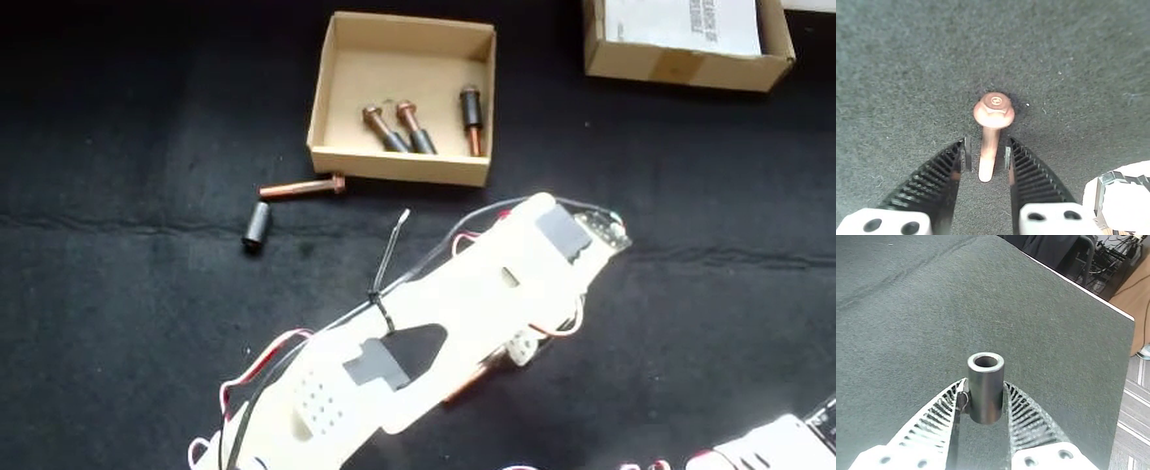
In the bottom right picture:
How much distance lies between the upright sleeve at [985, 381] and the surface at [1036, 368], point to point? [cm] 16cm
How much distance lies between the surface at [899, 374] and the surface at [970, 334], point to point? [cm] 9cm
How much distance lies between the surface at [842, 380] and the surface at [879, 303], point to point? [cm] 10cm
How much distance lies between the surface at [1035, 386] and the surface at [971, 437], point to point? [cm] 9cm
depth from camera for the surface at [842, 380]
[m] 0.19m
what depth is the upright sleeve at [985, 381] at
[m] 0.10m
